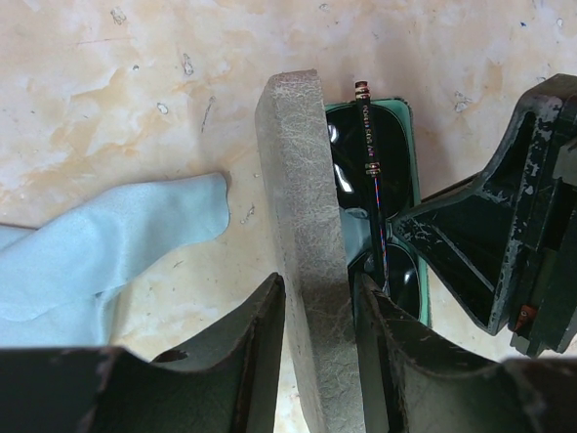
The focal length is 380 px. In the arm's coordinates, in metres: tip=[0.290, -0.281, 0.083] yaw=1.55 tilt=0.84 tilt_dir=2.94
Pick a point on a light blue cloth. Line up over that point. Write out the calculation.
Light blue cloth: at (65, 269)
Spot straight below the gripper: (319, 284)
Error right in the image ≈ -0.114 m
Error up in the image ≈ 0.002 m
Image right, in the arm's axes = (cos(yaw), sin(yaw)) = (cos(1.55), sin(1.55)) = (0.021, 1.000)
Image up, in the arm's axes = (-sin(yaw), cos(yaw)) = (-1.000, 0.021)
Move = error right × image right + error up × image up = -0.114 × (0.021, 1.000) + 0.002 × (-1.000, 0.021) = (-0.004, -0.114) m
New position = tip + move = (0.290, -0.281) + (-0.004, -0.114) = (0.286, -0.395) m
Distance to move = √((-0.004)² + (-0.114)²) = 0.114 m
Lined up before the move (within 0.02 m)? 0.114 ≥ 0.02, so no
